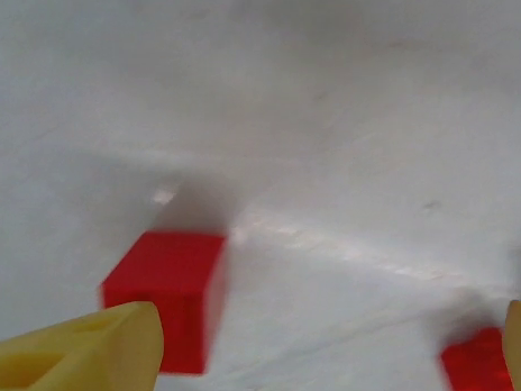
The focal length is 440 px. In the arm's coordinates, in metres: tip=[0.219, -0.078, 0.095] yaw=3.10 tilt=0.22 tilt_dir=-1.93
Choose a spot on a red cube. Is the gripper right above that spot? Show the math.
Red cube: pixel (165, 297)
Spot straight below the gripper: (315, 199)
Error right in the image ≈ -0.047 m
Error up in the image ≈ -0.017 m
Image right, in the arm's axes = (cos(yaw), sin(yaw)) = (cos(3.10), sin(3.10)) = (-0.999, 0.042)
Image up, in the arm's axes = (-sin(yaw), cos(yaw)) = (-0.042, -0.999)
Move = error right × image right + error up × image up = -0.047 × (-0.999, 0.042) + (-0.017) × (-0.042, -0.999) = (0.048, 0.015) m
New position = tip + move = (0.219, -0.078) + (0.048, 0.015) = (0.267, -0.063) m
Distance to move = √(0.048² + 0.015²) = 0.050 m
Lined up (within 0.02 m)? 0.050 ≥ 0.02, so no
